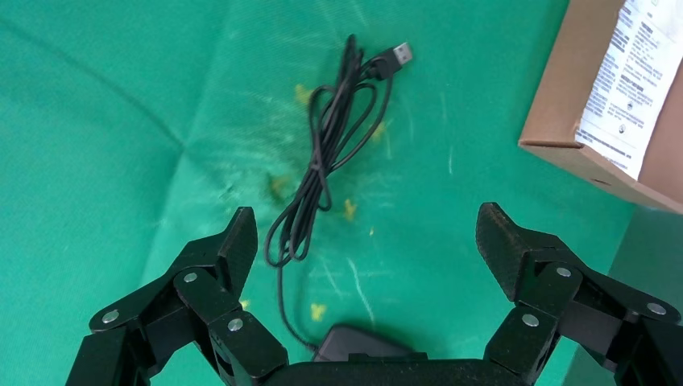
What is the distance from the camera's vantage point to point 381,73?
234 mm

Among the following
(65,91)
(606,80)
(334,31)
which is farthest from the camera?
(606,80)

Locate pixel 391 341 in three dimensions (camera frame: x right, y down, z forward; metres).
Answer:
(0.038, 0.116, 0.282)

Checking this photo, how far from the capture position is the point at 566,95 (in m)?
0.268

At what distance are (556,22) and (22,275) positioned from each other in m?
0.412

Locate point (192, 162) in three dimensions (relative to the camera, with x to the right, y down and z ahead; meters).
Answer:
(-0.090, -0.020, 0.208)

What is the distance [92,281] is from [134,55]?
0.423 feet

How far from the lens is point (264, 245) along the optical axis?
0.765ft

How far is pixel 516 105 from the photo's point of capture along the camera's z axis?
0.292 metres

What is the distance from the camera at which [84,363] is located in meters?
0.074

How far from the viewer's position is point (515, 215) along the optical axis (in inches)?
12.34

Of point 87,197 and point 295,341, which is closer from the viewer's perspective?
point 87,197

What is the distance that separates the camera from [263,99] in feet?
0.712

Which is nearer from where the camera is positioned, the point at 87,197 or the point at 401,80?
the point at 87,197

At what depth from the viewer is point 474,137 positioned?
28.2 cm

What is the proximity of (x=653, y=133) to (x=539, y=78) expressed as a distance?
0.164 meters

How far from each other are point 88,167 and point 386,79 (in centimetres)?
18.8

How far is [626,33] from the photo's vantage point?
31.2 cm

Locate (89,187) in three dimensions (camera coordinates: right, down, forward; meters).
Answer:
(-0.139, -0.005, 0.190)

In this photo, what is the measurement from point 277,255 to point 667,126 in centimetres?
40.0

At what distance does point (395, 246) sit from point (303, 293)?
78 millimetres

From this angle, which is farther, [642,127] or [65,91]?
[642,127]

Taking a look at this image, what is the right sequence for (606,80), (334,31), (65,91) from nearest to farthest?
(65,91)
(334,31)
(606,80)
